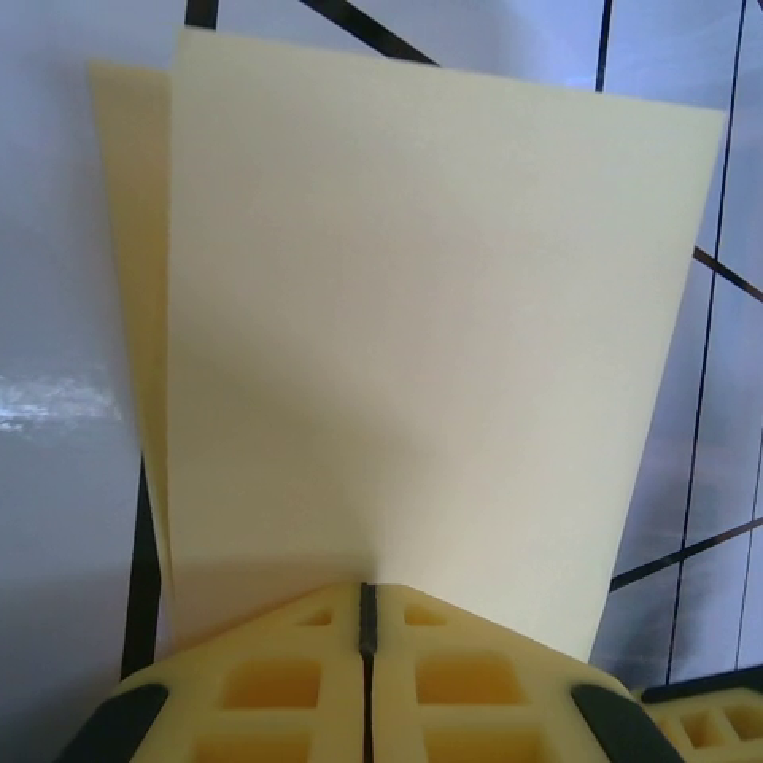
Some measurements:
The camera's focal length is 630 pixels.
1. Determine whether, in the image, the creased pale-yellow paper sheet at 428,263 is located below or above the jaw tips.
above
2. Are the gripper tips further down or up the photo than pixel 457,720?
up
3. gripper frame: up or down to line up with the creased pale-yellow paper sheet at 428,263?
up
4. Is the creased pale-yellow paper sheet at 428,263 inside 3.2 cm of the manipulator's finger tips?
no
